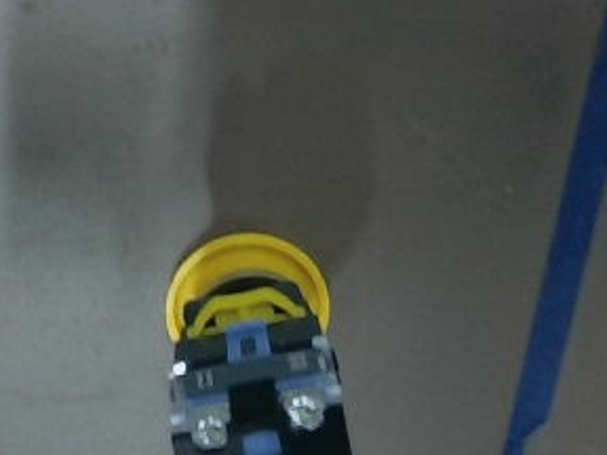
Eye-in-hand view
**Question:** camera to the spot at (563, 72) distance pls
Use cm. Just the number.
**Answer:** 22.2

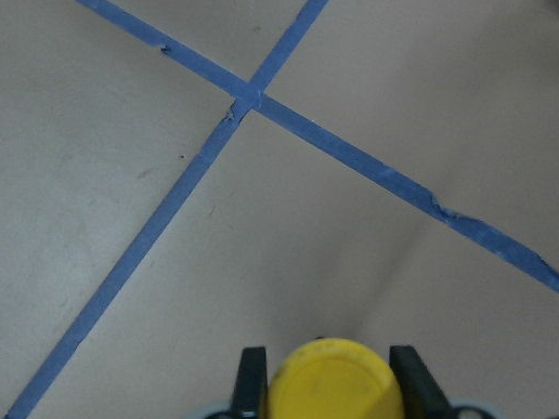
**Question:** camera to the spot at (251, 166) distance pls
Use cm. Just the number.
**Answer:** 25.2

